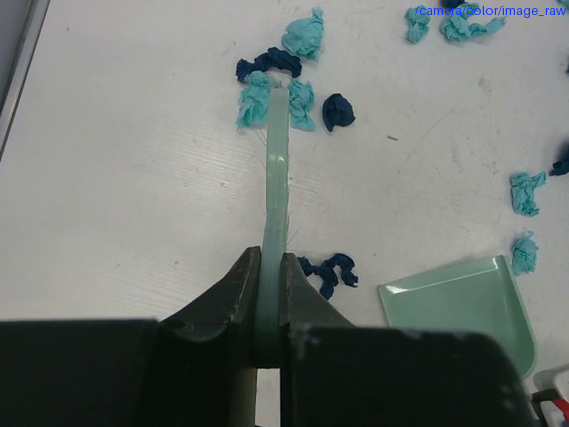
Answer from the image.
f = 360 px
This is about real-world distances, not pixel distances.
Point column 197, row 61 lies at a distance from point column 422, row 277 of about 344 millimeters.
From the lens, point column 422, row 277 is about 399 millimeters away.
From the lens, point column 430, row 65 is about 404 millimeters away.
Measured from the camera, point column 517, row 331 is 407 millimeters away.
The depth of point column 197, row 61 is 381 millimeters.
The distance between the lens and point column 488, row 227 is 407 millimeters.
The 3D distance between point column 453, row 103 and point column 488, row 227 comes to 148 millimeters.
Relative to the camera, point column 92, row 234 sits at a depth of 369 millimeters.
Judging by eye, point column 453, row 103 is 406 millimeters from the camera.
